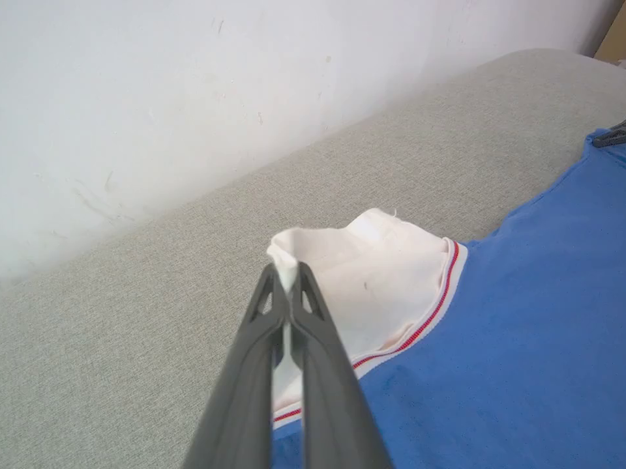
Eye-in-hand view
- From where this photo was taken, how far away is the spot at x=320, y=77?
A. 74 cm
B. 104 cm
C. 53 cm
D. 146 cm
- C. 53 cm
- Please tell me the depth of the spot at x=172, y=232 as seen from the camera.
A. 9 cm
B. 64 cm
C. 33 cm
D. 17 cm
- C. 33 cm
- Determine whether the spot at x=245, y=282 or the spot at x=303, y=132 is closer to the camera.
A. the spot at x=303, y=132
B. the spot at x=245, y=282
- B. the spot at x=245, y=282
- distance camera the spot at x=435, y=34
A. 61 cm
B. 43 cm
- A. 61 cm
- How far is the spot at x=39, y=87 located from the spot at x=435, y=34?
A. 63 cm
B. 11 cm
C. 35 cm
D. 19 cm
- A. 63 cm
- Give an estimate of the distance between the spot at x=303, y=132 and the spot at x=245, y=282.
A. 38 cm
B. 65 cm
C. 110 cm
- A. 38 cm
